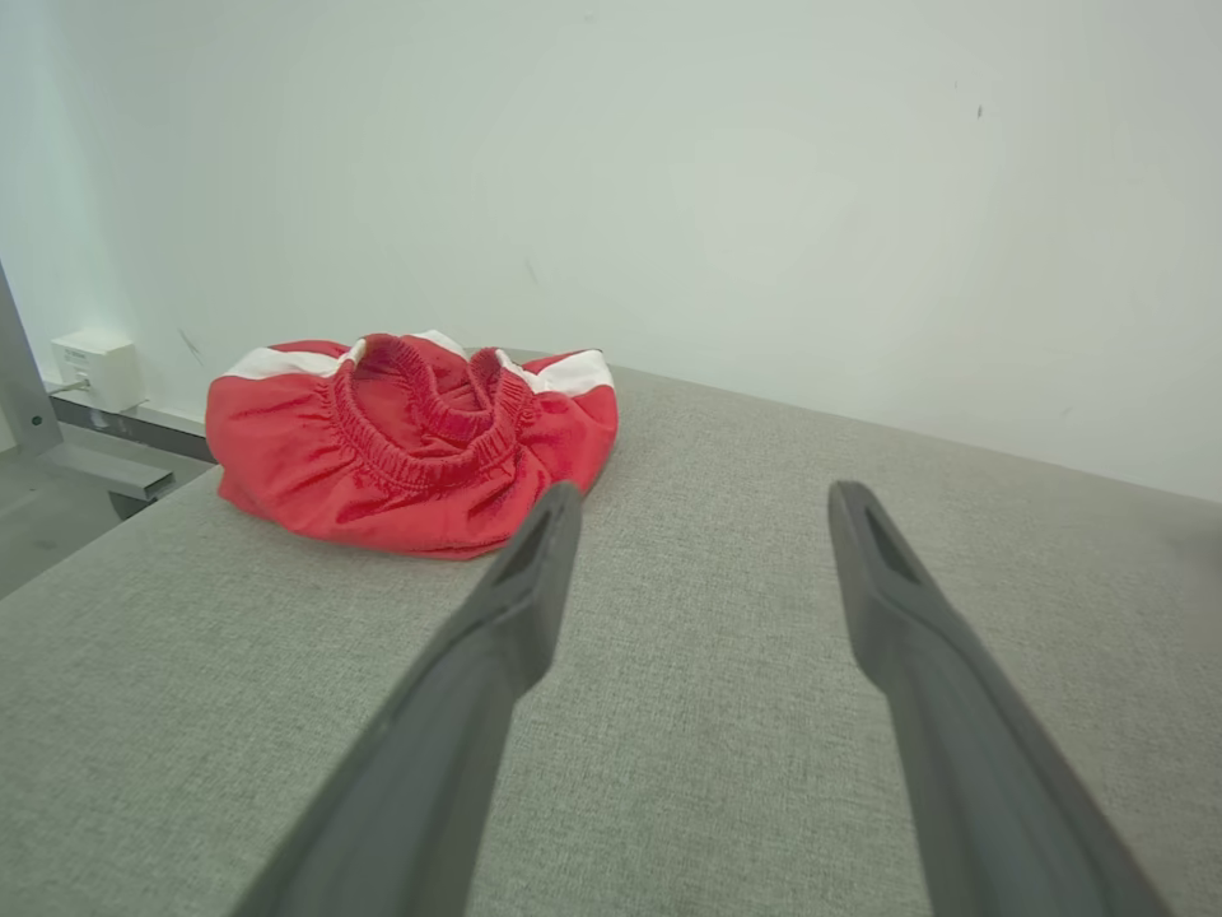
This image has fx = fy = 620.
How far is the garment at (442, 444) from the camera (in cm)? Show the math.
Real size ≈ 18.3 cm
Opposite edges: (207, 417), (604, 464)
Size in the image = √((604 - 207)² + (464 - 417)²) = 400 px
Depth = focal length × real size / size in the image = 620 × 18.3 / 400 = 28.4 cm
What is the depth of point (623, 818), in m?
0.192
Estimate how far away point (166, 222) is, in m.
0.686
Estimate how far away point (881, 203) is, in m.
0.569
